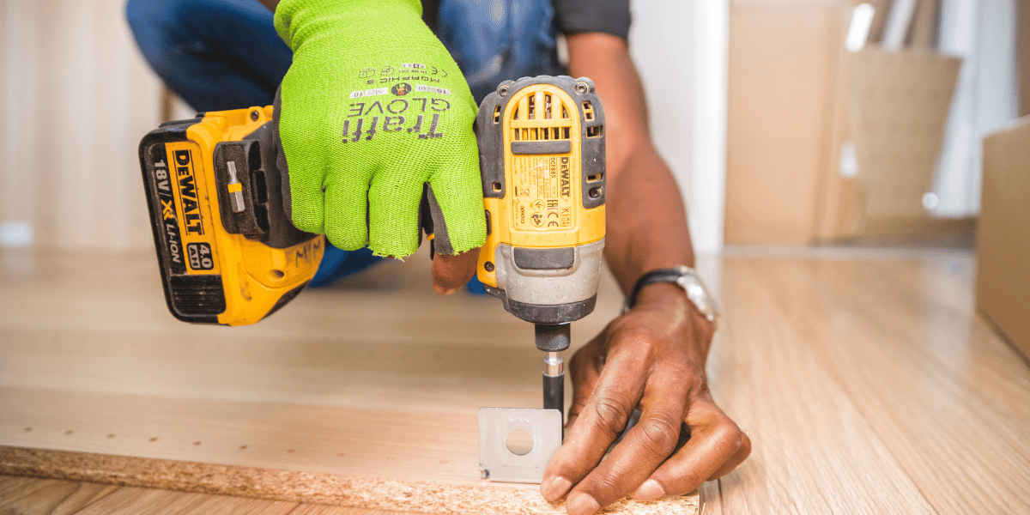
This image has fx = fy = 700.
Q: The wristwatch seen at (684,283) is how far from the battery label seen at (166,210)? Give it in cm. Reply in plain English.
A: Between the battery label seen at (166,210) and the wristwatch seen at (684,283), the distance is 32.1 cm.
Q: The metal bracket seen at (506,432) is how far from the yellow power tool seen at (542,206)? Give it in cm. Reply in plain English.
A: Between the yellow power tool seen at (542,206) and the metal bracket seen at (506,432), the distance is 12.4 cm.
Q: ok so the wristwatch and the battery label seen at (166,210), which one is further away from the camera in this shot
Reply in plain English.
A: Of the two, the wristwatch and the battery label seen at (166,210), the farther is the wristwatch.
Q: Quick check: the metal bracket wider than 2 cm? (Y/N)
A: Y.
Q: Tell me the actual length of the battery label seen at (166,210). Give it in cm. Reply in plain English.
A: Taking its longest dimension, the battery label seen at (166,210) measures about 7.3 cm.
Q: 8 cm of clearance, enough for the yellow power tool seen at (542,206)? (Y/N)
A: Y.
